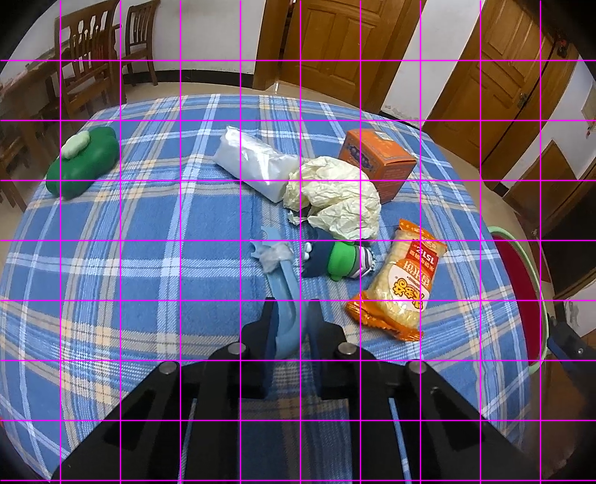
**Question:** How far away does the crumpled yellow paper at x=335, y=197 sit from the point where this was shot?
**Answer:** about 5.2 inches

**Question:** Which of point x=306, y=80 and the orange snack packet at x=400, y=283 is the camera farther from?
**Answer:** point x=306, y=80

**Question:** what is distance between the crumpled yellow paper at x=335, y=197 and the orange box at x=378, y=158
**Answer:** about 1.9 inches

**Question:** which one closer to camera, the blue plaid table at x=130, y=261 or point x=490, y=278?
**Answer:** the blue plaid table at x=130, y=261

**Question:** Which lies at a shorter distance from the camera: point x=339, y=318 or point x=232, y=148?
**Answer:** point x=339, y=318

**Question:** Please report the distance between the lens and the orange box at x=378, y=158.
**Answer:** about 5.6 inches

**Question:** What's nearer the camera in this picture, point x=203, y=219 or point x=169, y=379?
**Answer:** point x=169, y=379

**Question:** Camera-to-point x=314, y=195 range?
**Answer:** about 5.2 inches

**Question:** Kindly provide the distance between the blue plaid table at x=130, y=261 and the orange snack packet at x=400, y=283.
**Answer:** about 6.8 inches

